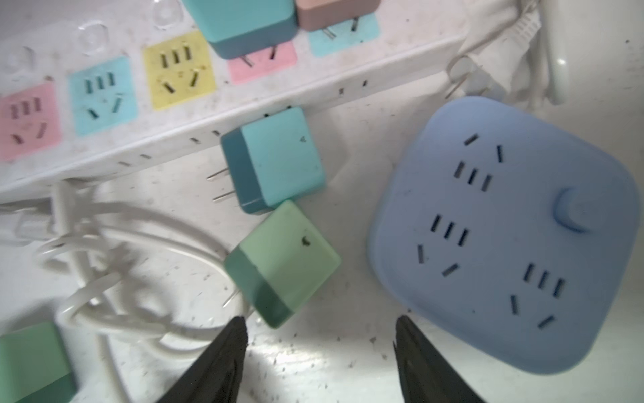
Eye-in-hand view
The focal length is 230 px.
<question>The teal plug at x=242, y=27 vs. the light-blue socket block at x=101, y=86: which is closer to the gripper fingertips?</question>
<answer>The teal plug.</answer>
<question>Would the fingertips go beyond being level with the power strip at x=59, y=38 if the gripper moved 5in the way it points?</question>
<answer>Yes.</answer>
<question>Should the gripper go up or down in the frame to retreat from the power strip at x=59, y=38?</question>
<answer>Down.</answer>
